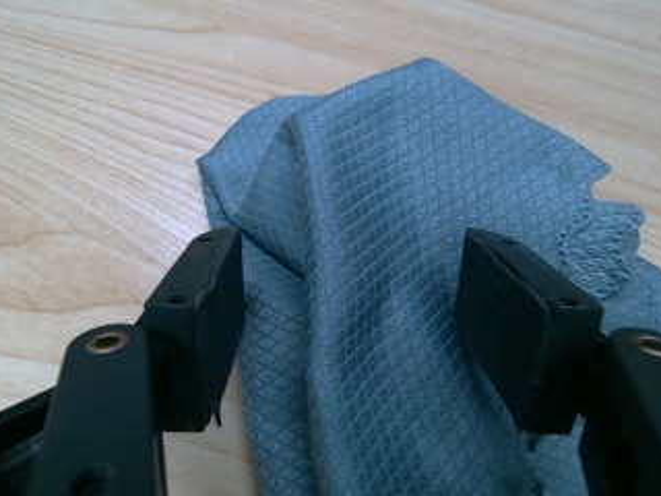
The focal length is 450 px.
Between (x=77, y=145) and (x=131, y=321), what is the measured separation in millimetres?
66

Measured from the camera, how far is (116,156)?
5.42 inches

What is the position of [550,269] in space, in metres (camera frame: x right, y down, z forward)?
(0.038, 0.004, 0.078)

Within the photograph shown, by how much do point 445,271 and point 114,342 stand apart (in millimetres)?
69

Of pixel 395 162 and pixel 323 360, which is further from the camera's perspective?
pixel 395 162

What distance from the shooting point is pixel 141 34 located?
0.549 ft

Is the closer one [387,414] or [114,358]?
[114,358]

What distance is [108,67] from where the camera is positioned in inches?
6.22

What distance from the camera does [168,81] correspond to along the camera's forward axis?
15.4cm

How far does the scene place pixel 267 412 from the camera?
0.09 meters

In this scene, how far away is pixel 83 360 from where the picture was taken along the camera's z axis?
0.196ft

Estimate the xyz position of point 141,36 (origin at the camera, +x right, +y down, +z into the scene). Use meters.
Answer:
(-0.072, -0.080, 0.167)

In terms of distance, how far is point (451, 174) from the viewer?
0.11 m

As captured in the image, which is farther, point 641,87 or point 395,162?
point 641,87

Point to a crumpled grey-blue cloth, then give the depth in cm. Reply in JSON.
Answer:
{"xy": [395, 187], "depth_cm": 10.6}

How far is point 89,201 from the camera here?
0.423 ft

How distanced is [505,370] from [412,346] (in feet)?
0.07
